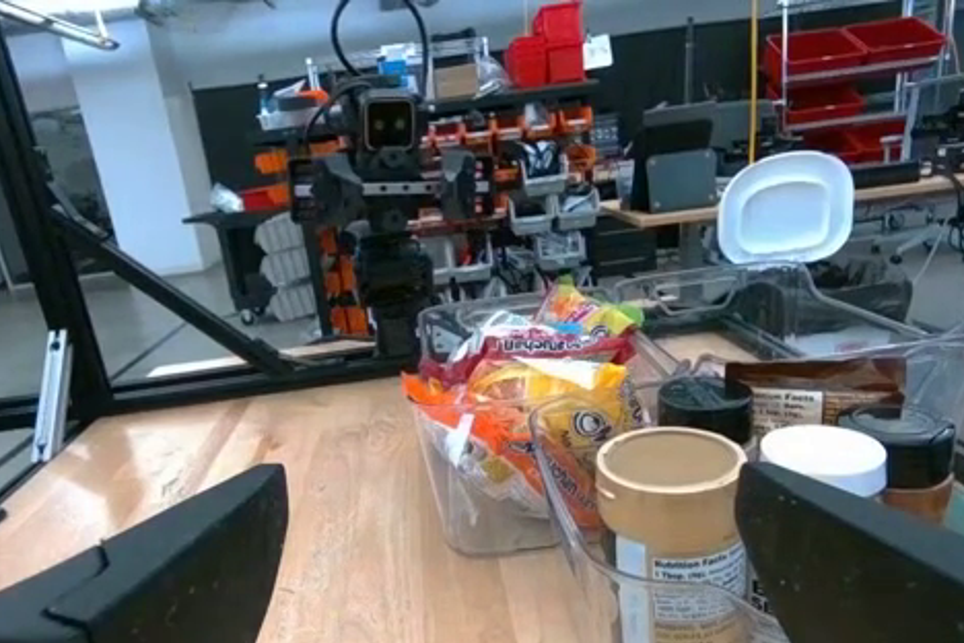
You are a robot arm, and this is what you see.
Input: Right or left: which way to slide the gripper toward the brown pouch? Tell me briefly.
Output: Going by the photo, right.
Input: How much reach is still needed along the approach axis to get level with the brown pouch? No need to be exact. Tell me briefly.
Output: 203 mm ahead.
